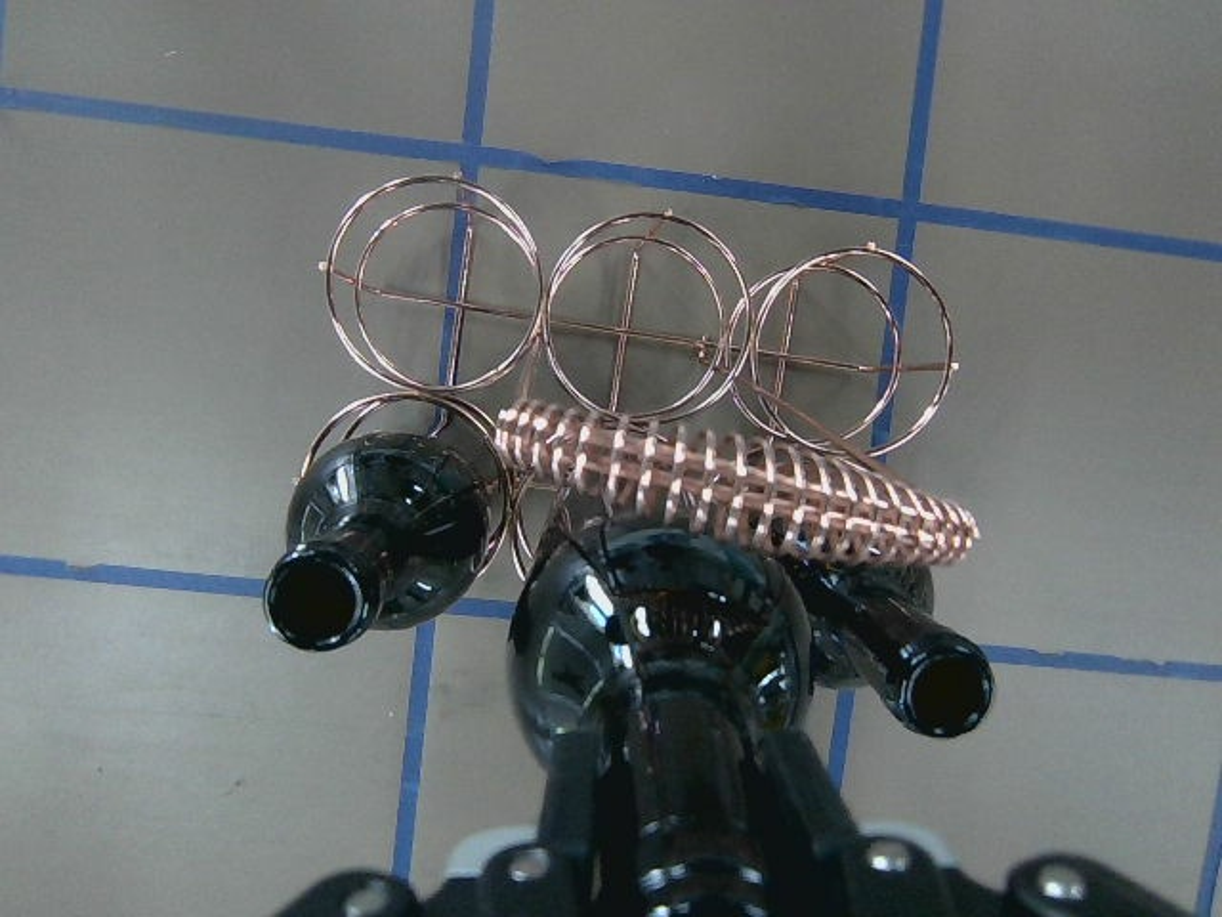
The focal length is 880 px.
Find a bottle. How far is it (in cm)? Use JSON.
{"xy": [388, 511], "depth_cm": 28.4}
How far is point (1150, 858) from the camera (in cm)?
52.1
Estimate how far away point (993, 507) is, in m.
0.494
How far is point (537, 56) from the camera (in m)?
0.455
